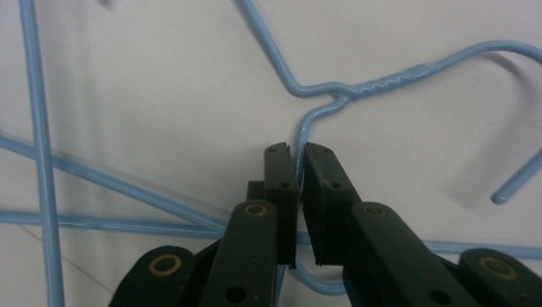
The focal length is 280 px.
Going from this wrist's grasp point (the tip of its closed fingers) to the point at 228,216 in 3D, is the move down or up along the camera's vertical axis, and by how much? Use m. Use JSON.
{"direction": "down", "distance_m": 0.019}

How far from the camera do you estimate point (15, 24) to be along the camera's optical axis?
0.369ft

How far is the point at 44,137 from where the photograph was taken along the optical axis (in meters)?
0.111

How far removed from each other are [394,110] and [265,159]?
63mm

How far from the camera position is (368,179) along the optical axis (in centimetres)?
11.3

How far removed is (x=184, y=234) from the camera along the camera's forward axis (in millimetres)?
110

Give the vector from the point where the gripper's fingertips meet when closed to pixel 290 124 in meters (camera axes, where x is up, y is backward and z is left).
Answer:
(0.018, -0.001, 0.001)

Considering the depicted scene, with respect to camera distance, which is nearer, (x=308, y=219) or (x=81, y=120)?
(x=308, y=219)

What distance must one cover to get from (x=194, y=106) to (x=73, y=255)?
0.250 feet

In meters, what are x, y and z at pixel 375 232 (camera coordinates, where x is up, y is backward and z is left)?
(-0.018, -0.061, -0.023)

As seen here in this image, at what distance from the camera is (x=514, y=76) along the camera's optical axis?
0.382 ft

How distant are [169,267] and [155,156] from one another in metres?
0.066

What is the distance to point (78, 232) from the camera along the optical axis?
110mm

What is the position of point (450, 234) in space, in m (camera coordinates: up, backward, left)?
(-0.033, -0.113, -0.074)

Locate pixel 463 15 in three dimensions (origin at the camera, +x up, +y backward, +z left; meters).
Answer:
(0.058, -0.117, -0.082)

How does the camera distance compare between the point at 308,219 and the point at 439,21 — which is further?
the point at 439,21

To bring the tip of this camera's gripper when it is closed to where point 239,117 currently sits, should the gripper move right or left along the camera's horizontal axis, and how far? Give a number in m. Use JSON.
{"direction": "left", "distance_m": 0.021}

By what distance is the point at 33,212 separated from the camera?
0.110 meters

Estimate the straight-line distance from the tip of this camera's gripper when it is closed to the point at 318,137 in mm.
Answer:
17

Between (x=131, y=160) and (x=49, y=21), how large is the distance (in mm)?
67

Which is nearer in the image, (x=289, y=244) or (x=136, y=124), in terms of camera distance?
(x=289, y=244)

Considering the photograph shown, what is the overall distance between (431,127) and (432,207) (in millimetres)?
33

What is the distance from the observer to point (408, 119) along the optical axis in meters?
0.115

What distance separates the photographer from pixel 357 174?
11.3 cm
